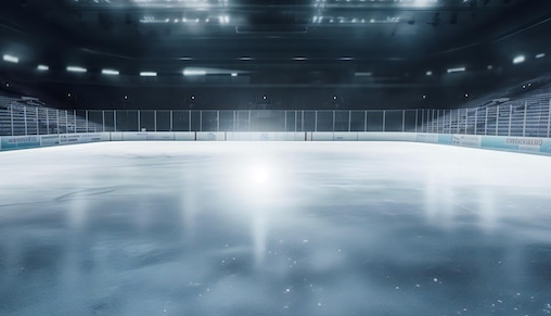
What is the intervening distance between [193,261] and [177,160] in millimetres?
11196

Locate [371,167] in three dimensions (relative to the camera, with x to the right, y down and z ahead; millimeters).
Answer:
(2916, 300, 12106)

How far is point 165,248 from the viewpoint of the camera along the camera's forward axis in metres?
4.10

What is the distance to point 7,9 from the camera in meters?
18.7

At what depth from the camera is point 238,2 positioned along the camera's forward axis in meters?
18.6

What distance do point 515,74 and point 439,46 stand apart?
7130 mm

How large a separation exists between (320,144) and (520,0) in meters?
13.3

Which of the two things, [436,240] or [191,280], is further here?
[436,240]

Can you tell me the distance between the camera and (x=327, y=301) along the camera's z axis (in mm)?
2877

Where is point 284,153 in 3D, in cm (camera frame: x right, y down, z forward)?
(42, -19, 1807)

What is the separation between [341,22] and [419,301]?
2292 centimetres

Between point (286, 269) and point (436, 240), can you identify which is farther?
point (436, 240)

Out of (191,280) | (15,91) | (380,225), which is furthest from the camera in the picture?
(15,91)

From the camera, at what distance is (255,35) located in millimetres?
26513

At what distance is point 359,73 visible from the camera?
35683 millimetres

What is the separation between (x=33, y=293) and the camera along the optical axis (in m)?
2.98

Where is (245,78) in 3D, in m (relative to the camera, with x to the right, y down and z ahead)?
(-2.69, -7.12, 36.05)

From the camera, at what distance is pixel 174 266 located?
3.55m

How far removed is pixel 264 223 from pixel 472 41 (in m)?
26.8

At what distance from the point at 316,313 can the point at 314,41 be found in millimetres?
28843

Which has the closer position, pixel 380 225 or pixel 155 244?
pixel 155 244

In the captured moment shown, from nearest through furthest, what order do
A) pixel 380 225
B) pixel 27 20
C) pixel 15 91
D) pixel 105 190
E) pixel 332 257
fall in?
1. pixel 332 257
2. pixel 380 225
3. pixel 105 190
4. pixel 27 20
5. pixel 15 91

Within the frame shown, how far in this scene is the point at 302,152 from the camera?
18.8m
